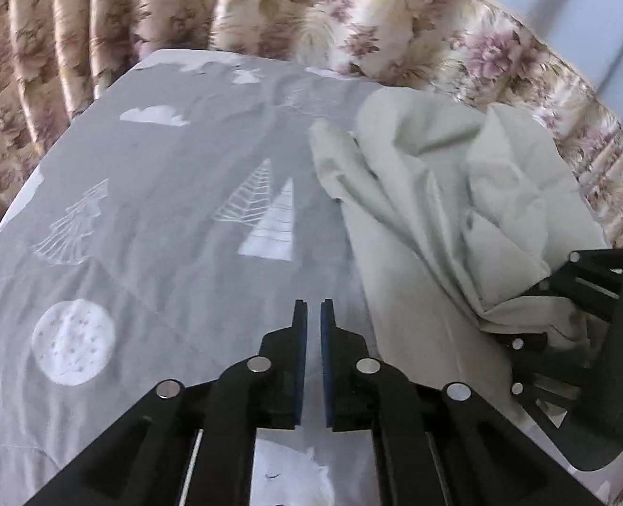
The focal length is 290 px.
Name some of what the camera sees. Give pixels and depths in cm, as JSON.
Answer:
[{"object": "grey patterned bedsheet", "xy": [161, 217], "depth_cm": 18.4}, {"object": "pale green-grey garment", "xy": [436, 199], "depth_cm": 17.3}]

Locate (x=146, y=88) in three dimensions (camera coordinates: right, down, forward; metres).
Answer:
(-0.197, -0.192, 0.265)

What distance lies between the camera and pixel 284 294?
0.587 ft

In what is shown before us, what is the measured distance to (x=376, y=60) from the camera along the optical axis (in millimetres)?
391

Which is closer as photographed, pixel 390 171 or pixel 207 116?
pixel 390 171

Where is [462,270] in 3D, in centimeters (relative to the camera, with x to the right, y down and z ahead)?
(9.2, 1.2, 16.3)

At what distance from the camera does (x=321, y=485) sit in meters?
0.120

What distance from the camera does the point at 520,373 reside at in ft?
0.443

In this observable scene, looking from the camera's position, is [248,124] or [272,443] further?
[248,124]

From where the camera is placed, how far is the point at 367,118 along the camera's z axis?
0.212 meters

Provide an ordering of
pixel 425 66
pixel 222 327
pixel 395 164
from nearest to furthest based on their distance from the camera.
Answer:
pixel 222 327 < pixel 395 164 < pixel 425 66

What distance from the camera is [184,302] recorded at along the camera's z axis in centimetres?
15.8

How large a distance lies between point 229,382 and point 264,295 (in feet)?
0.350

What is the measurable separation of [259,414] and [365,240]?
0.148 m

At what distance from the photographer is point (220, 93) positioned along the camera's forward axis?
0.286 metres

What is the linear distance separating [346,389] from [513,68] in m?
0.663

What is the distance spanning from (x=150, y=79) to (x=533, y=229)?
1.381ft

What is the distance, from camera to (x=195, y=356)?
14.4cm
